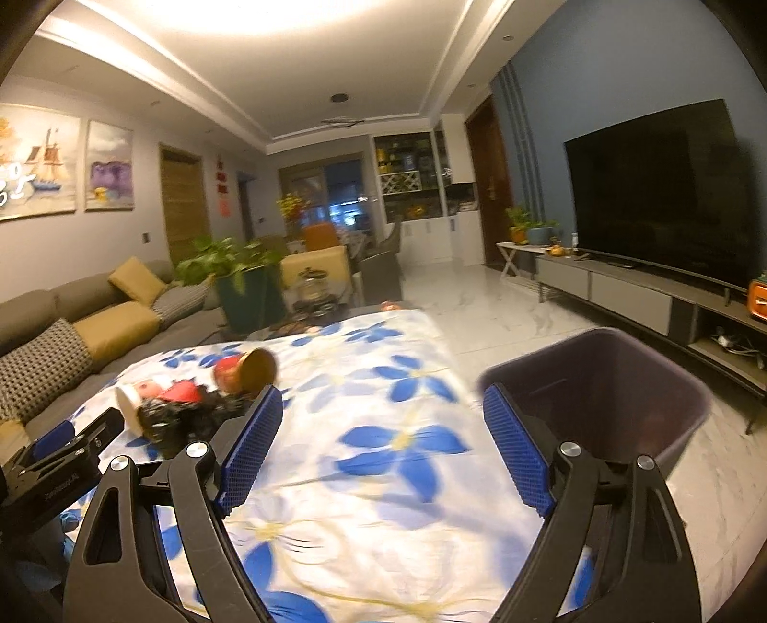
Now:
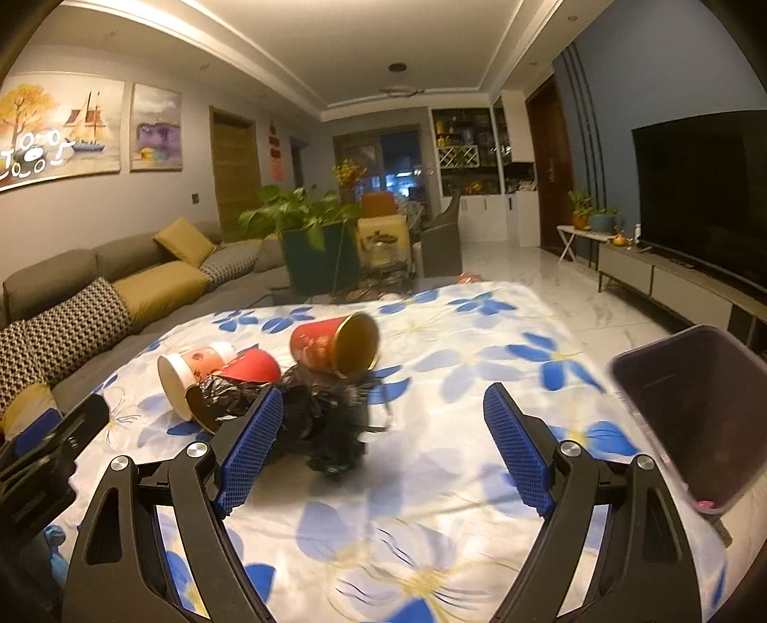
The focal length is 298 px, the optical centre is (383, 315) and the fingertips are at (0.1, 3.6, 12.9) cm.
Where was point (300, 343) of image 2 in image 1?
[218, 374]
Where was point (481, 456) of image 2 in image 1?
[321, 449]
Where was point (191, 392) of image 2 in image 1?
[140, 412]
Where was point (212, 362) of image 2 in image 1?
[153, 390]
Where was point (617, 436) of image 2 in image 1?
[446, 437]
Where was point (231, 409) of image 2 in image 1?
[161, 419]
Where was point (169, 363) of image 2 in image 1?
[124, 393]
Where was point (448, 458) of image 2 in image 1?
[300, 450]
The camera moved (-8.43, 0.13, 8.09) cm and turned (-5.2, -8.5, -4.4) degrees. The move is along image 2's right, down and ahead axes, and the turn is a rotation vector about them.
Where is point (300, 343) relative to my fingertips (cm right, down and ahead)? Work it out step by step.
In image 1: (218, 374)
Lens distortion: too large to triangulate
Estimated depth ≈ 29.8 cm
Right of the camera ≈ -8.5 cm
Down from the camera ≈ 2.9 cm
Offset = (right, down, depth) - fingertips = (-8.5, 2.9, 29.8) - (0.1, 3.6, 12.9) = (-8.6, -0.7, 16.9) cm
Between the fingers? no
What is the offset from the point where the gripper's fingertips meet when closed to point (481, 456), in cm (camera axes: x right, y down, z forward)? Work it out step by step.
In image 1: (321, 449)
Lens distortion: too large to triangulate
Estimated depth ≈ 16.2 cm
Right of the camera ≈ 6.1 cm
Down from the camera ≈ 8.8 cm
Offset = (right, down, depth) - fingertips = (6.1, 8.8, 16.2) - (0.1, 3.6, 12.9) = (6.0, 5.2, 3.3) cm
Between the fingers? no
